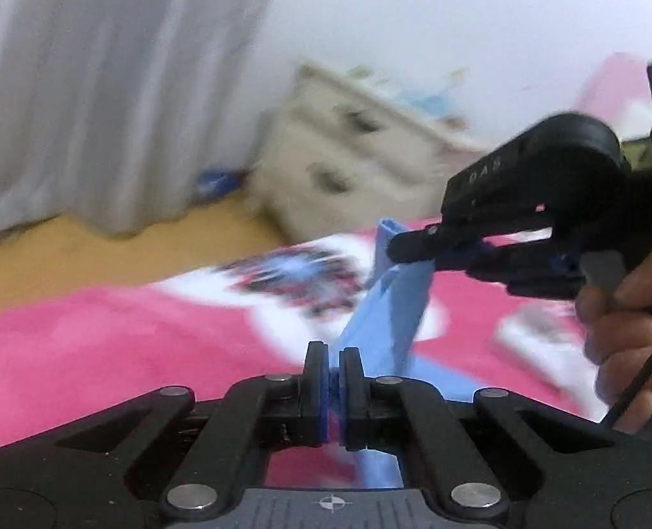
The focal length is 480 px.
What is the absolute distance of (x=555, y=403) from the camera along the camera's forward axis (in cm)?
39.0

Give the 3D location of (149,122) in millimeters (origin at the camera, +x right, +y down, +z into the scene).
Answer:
(-426, -338, 1068)

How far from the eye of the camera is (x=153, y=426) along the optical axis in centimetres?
8.0

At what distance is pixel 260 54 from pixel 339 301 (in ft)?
3.706

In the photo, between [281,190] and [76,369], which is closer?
[76,369]

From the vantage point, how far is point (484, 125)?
1.420 m

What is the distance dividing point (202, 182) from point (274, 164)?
8.96 inches

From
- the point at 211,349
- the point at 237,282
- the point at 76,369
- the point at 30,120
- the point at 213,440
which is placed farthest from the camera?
the point at 30,120

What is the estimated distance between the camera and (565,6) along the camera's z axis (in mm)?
1156

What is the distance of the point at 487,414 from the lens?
0.288 feet

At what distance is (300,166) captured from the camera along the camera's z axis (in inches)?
53.62

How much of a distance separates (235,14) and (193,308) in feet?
3.480

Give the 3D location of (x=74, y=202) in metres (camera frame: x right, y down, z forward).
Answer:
(-0.649, -0.153, 1.110)

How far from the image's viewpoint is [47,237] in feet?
3.353

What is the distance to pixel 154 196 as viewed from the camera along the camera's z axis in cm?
121.6

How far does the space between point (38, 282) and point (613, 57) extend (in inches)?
63.35

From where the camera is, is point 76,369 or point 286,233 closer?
point 76,369

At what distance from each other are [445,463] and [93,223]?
1.242 metres

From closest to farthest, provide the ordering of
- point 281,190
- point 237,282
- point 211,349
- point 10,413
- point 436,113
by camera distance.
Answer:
point 10,413, point 211,349, point 237,282, point 436,113, point 281,190

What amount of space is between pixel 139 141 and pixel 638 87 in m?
1.361

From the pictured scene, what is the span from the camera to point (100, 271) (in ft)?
3.351

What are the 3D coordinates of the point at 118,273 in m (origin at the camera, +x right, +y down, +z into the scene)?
(-0.481, 0.025, 1.043)

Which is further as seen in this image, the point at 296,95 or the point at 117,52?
the point at 296,95
